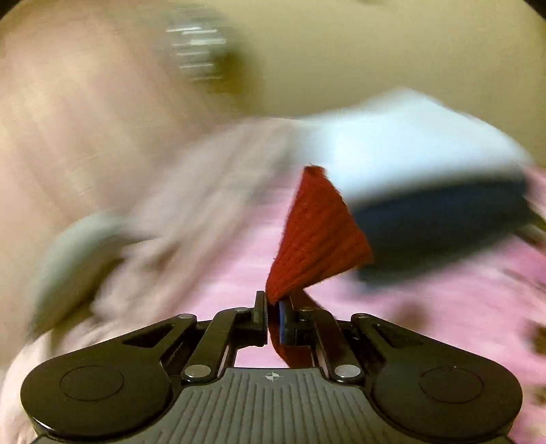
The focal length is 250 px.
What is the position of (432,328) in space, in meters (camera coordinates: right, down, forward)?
(0.182, 0.105, 0.231)

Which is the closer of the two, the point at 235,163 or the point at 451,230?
the point at 451,230

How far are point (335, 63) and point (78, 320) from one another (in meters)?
1.534

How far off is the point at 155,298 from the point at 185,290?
7.2 centimetres

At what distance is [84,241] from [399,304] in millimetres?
597

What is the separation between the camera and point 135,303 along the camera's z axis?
0.474 meters

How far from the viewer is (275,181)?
2.235 feet

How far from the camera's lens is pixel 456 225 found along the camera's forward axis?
0.238 metres

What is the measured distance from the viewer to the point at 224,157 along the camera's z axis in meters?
0.630

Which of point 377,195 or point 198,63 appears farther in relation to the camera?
point 198,63

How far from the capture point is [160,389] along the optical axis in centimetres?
4.7

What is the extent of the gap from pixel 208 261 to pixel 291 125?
18.46 inches

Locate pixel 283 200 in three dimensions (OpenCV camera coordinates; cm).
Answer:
(2.7, -8.3, 60.5)

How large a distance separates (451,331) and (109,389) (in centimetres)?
30.1

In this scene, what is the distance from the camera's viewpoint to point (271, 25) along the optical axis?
3.625 ft

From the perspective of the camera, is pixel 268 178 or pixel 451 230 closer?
pixel 451 230

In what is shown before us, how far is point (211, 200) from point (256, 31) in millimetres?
1313

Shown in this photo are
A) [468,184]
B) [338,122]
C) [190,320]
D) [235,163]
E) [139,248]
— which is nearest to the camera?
[190,320]

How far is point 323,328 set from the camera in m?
0.079

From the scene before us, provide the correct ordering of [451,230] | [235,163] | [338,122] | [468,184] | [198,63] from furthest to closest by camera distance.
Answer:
[198,63], [235,163], [338,122], [451,230], [468,184]

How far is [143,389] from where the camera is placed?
45 millimetres

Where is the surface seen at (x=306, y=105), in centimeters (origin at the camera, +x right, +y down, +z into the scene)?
(22.2, -83.1, 147.5)

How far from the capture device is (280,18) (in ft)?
3.405
